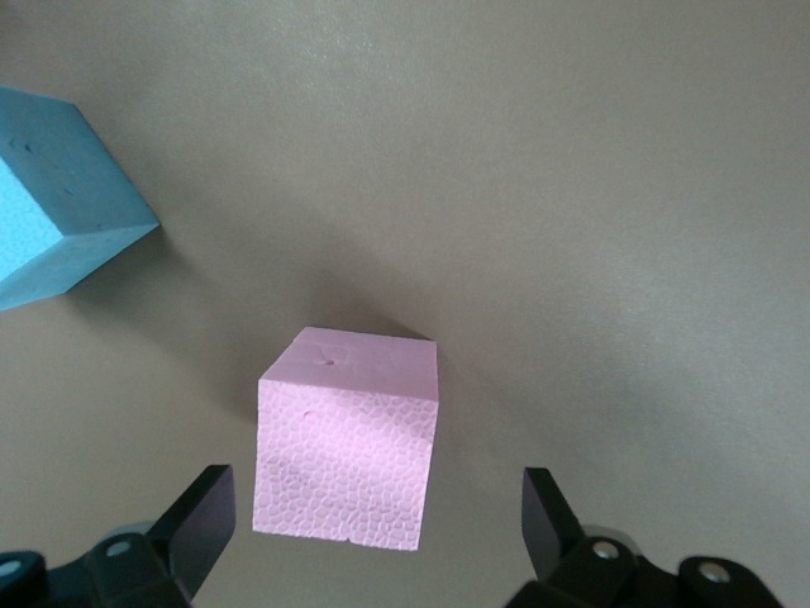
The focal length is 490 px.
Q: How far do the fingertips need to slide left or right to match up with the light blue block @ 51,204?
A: Left by 0.107 metres
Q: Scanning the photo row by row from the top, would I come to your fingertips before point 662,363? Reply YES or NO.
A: NO
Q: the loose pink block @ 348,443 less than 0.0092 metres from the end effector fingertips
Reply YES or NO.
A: NO
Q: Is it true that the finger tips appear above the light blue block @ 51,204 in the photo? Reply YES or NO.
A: NO
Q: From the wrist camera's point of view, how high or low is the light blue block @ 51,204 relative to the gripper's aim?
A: Up by 0.097 metres
